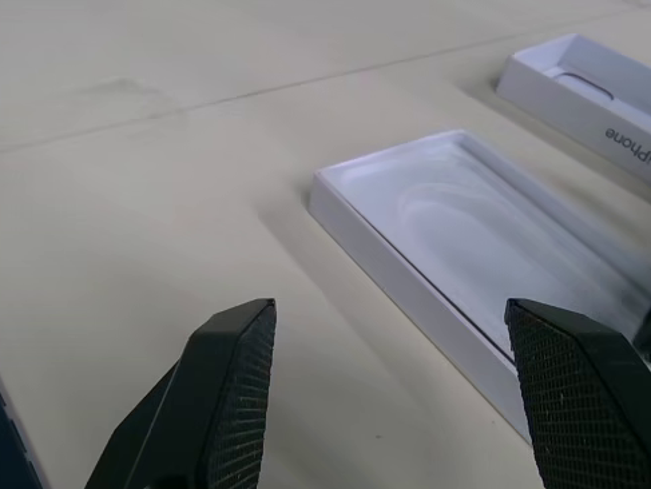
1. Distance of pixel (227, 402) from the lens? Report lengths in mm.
about 66 mm
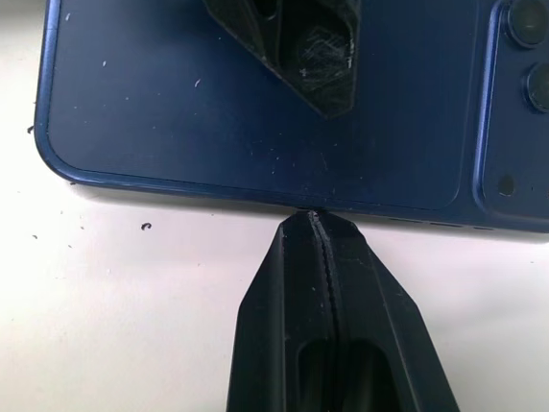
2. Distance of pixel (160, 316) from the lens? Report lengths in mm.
about 103 mm
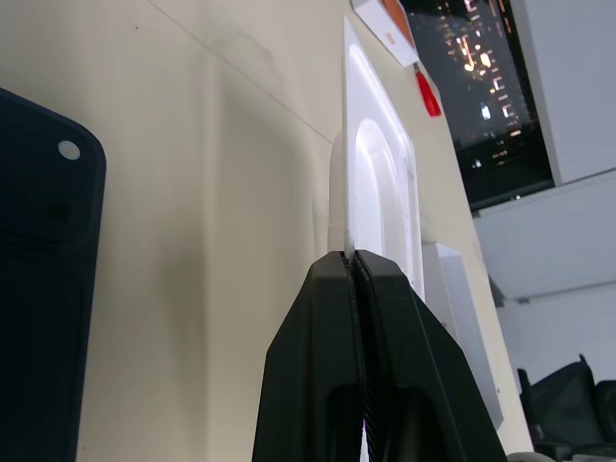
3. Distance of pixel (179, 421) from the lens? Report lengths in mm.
about 144 mm
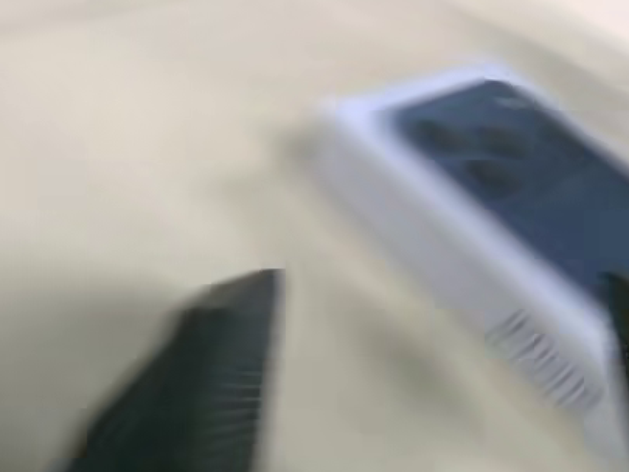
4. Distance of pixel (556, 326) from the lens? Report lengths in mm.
about 126 mm
